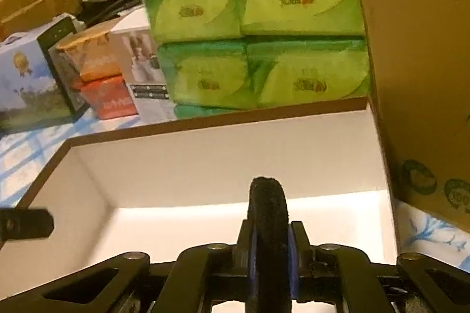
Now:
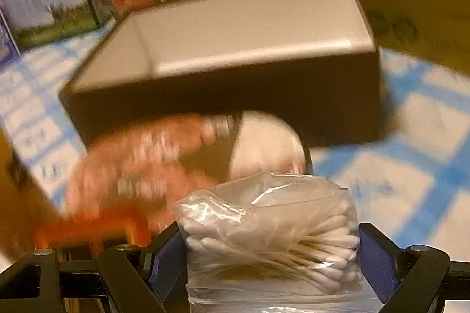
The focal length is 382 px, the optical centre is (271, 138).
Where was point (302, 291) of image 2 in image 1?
out of view
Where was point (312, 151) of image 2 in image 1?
out of view
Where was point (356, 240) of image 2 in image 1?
out of view
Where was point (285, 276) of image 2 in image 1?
out of view
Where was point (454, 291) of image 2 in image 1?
on the gripper
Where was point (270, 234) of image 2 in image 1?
out of view
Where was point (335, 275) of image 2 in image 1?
out of view
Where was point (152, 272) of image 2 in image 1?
on the gripper
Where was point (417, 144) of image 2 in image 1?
out of view
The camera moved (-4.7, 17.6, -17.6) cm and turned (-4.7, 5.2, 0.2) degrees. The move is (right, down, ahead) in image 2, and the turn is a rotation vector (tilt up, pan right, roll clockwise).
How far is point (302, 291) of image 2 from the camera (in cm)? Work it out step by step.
In image 1: out of view, so can't triangulate
Estimated depth: about 13.1 cm
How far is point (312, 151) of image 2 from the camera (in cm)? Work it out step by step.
In image 1: out of view, so can't triangulate
Estimated depth: about 40.7 cm
